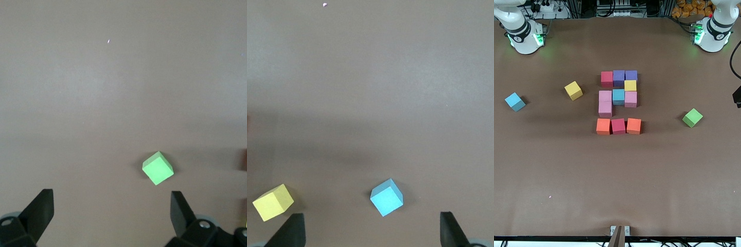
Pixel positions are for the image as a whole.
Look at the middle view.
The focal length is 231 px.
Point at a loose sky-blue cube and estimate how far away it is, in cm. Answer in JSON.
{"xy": [387, 197], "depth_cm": 57.1}
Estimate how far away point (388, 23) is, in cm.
56.5
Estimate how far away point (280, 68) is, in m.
0.589
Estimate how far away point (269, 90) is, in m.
0.599
